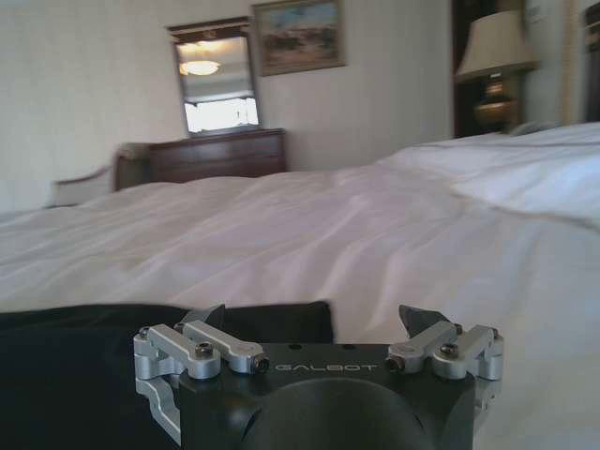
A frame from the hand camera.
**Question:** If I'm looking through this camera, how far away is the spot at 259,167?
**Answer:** 3.10 m.

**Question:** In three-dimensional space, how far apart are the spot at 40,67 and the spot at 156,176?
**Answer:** 1.63 m.

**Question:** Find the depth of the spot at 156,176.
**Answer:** 3.15 m.

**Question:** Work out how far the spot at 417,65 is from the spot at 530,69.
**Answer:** 1.37 m.

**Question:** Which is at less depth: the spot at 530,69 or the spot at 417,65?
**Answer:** The spot at 530,69.

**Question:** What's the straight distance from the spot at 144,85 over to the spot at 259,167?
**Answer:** 1.43 m.

